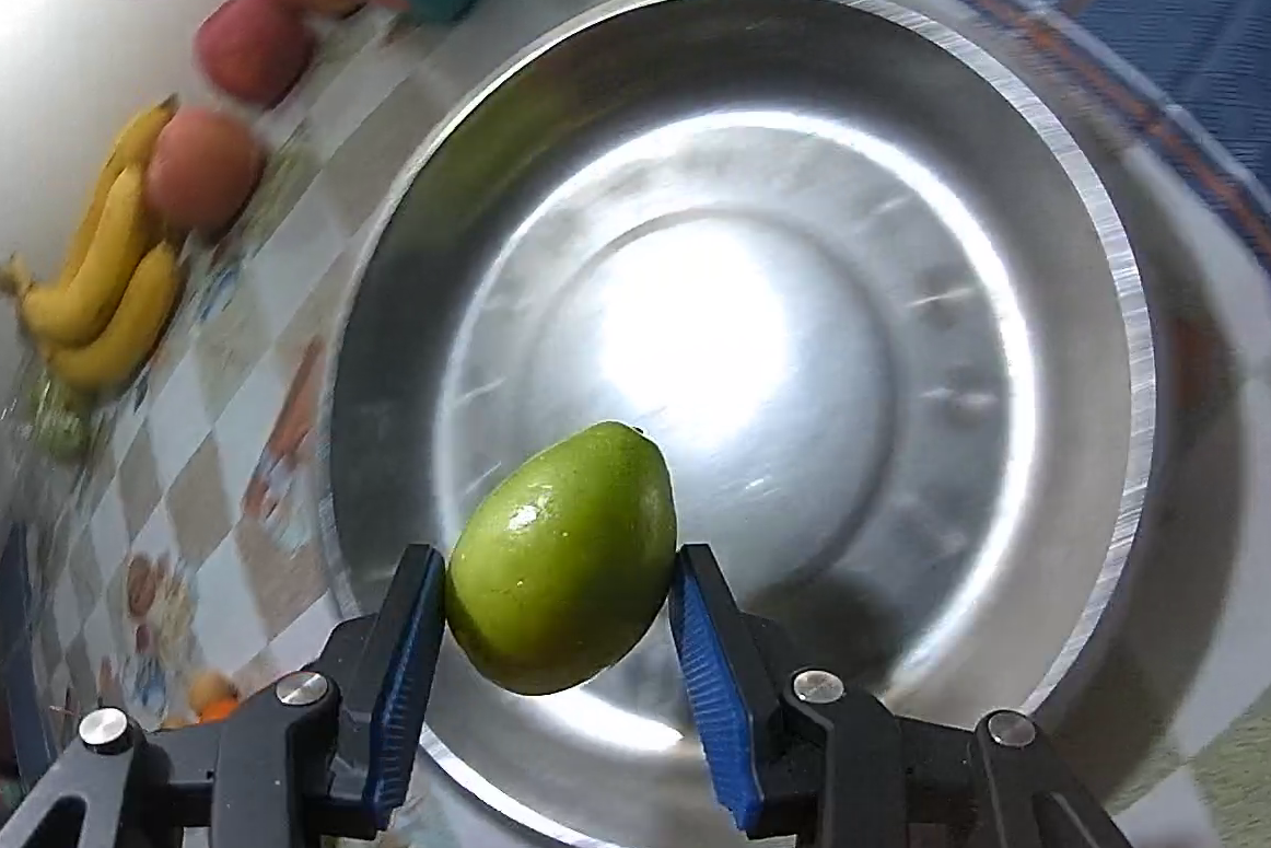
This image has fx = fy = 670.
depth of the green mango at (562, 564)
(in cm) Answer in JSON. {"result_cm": 10.8}
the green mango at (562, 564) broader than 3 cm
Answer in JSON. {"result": true}
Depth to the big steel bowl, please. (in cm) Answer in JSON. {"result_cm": 17.2}
